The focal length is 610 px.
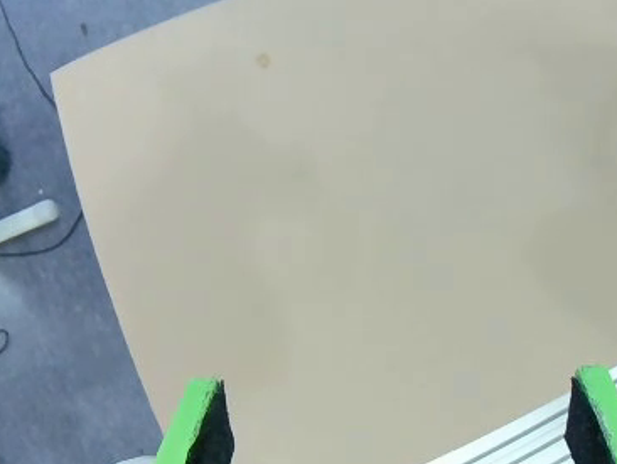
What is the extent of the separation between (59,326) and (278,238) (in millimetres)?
1107

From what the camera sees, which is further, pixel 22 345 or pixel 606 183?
pixel 22 345

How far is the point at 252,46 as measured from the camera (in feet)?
2.37

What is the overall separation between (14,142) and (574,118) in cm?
155.4

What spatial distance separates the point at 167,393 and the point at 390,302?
26.4 centimetres

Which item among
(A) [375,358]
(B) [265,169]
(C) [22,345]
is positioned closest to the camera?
(A) [375,358]

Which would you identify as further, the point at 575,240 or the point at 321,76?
the point at 321,76

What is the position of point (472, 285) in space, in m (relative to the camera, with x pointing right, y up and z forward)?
(0.180, -0.060, 0.657)

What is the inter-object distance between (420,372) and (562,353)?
0.16 m

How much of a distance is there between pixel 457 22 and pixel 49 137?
133.3 cm

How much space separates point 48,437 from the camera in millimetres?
1485

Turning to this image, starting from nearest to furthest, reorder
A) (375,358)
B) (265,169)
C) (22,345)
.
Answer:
1. (375,358)
2. (265,169)
3. (22,345)

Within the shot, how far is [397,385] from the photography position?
638 millimetres

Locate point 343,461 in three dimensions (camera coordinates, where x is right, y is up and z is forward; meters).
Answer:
(0.032, -0.245, 0.623)

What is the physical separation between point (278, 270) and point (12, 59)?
4.947 feet

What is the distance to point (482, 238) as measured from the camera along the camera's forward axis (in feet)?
2.19

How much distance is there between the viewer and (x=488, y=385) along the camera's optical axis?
2.080 feet

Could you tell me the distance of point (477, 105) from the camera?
2.294 feet

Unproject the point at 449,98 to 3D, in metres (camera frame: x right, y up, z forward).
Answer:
(0.165, 0.159, 0.702)

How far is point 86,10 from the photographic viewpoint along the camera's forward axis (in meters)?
1.75

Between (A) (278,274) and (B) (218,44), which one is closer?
(A) (278,274)

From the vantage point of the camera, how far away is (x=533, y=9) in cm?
72.5

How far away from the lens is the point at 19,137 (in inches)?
65.70
